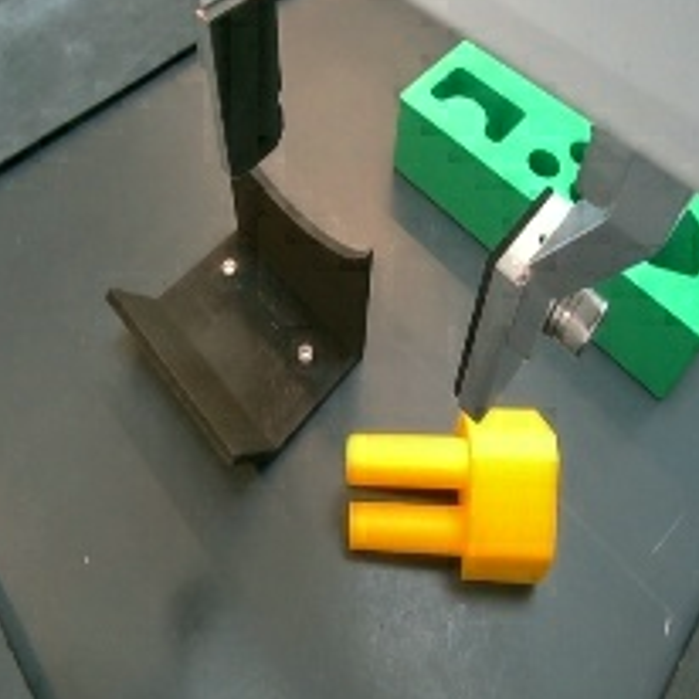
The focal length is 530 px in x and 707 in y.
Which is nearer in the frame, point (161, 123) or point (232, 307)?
point (232, 307)

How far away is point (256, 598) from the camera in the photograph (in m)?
0.28

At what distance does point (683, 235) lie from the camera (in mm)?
354

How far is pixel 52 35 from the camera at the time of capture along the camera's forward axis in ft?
1.37

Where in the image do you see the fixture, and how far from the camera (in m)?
(249, 337), 0.339 m

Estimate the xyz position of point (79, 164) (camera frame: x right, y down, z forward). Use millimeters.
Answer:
(-215, -111, 413)

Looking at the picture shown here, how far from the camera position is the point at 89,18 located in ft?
1.42

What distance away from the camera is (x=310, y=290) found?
1.106 ft

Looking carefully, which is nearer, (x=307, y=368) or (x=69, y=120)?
(x=307, y=368)

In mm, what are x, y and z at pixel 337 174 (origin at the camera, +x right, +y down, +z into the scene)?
(-10, -104, 420)

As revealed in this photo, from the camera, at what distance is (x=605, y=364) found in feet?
1.15

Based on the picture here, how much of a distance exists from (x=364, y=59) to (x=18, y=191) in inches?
12.03

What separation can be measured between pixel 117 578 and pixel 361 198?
260mm

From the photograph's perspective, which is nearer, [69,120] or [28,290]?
[28,290]

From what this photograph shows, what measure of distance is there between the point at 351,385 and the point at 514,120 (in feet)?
0.64

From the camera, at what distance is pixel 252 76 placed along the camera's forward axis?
0.16m

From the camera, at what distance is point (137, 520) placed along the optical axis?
290 millimetres

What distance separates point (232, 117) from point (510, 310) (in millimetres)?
97
